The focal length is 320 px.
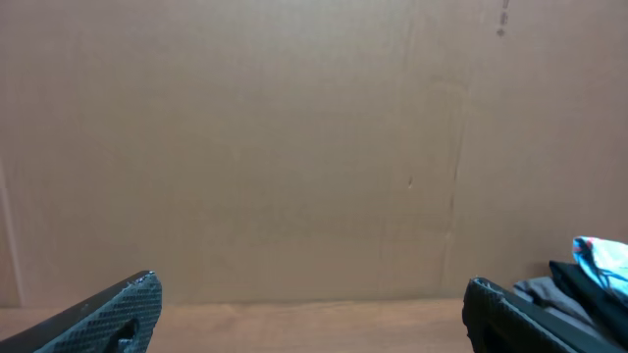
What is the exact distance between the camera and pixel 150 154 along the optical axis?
1.794ft

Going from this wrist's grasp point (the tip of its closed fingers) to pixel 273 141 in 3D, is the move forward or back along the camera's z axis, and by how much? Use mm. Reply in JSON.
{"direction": "forward", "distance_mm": 476}

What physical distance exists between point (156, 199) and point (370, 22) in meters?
0.49

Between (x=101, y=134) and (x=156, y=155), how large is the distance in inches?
3.62

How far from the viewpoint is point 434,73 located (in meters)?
0.59

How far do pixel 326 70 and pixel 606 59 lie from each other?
57.3cm

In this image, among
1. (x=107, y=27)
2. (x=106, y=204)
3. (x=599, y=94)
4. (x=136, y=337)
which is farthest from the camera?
(x=599, y=94)

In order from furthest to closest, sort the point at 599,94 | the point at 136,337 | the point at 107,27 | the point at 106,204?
1. the point at 599,94
2. the point at 106,204
3. the point at 107,27
4. the point at 136,337

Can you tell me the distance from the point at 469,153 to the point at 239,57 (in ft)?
1.55

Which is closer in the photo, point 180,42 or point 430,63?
point 180,42

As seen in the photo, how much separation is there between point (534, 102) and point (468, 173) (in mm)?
190

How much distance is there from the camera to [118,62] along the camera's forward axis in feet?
1.67

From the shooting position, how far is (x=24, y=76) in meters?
0.50

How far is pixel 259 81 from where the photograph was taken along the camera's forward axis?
1.790 ft

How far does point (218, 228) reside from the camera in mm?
594

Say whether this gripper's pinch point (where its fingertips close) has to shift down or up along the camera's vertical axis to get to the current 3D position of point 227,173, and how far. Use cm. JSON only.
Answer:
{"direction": "up", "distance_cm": 4.1}

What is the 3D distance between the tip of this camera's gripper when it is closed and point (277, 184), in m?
0.50

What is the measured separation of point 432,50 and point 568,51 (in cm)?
28.7

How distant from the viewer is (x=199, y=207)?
58.0 centimetres

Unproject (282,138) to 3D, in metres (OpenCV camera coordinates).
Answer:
(-0.059, -0.069, 0.572)

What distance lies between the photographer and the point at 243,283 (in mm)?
625

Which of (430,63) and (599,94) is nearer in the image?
(430,63)

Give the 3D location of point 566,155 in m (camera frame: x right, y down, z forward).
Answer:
(0.535, -0.046, 0.670)

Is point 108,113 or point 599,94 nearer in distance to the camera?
point 108,113

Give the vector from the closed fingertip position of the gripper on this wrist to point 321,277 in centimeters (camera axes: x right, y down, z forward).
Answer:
(1.4, 16.8, 55.0)

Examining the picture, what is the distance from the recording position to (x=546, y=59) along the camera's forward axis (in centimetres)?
61.4

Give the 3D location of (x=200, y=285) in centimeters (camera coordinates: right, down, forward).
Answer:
(-22.1, 21.0, 61.4)
